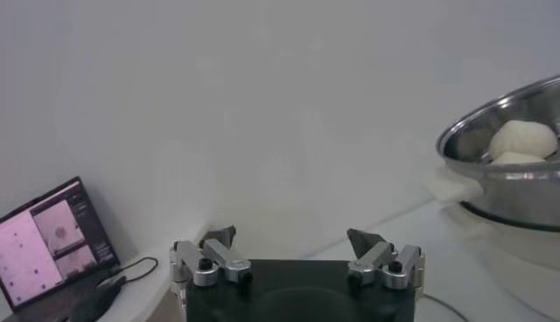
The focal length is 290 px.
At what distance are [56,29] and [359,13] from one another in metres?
0.713

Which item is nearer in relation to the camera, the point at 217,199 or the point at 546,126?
the point at 546,126

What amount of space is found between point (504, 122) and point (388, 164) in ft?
0.878

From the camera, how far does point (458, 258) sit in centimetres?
49.4

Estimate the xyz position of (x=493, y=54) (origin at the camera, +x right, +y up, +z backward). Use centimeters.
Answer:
(47.2, 24.6, -63.4)

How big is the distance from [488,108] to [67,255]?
1.013 metres

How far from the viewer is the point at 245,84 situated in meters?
0.677

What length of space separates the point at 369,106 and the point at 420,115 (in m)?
0.120

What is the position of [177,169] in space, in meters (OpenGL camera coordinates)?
(-0.261, -0.009, -0.733)

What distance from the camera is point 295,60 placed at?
65.8 centimetres

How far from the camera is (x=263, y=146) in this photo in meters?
0.703

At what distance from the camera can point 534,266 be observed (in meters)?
0.318

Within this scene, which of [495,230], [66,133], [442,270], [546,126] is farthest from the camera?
[66,133]

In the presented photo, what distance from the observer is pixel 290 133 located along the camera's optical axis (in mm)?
692

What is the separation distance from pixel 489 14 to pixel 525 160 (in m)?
0.465

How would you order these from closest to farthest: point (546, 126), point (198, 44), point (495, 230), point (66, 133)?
point (495, 230)
point (546, 126)
point (198, 44)
point (66, 133)

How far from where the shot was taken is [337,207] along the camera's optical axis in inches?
28.26

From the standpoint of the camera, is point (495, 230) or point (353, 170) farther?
point (353, 170)

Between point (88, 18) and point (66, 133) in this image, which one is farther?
point (66, 133)

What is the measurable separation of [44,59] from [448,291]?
993 mm

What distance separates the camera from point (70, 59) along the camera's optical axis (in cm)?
69.8

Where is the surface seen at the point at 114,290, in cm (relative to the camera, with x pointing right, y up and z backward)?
(-32.3, -24.2, -55.7)

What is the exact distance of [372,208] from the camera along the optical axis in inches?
28.01
